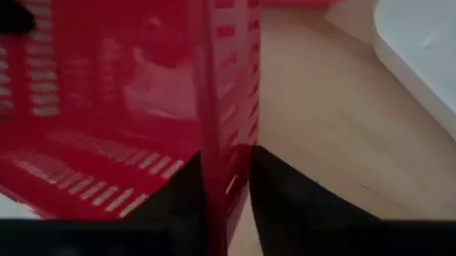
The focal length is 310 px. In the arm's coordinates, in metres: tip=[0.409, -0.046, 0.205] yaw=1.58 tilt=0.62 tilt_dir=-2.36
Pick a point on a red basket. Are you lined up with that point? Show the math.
Red basket: at (89, 101)
Spot straight below the gripper: (317, 143)
Gap right in the picture: about -0.114 m
Gap up in the picture: about 0.031 m
Picture right, in the arm's axes = (cos(yaw), sin(yaw)) = (cos(1.58), sin(1.58)) = (-0.009, 1.000)
Picture up, in the arm's axes = (-sin(yaw), cos(yaw)) = (-1.000, -0.009)
Move = gap right * picture right + gap up * picture up = -0.114 * (-0.009, 1.000) + 0.031 * (-1.000, -0.009) = (-0.030, -0.114) m
New position = tip + move = (0.409, -0.046) + (-0.030, -0.114) = (0.379, -0.160) m
Distance to move = sqrt((-0.030)^2 + (-0.114)^2) = 0.118 m
Lined up (within 0.02 m)? 0.118 >= 0.02, so no
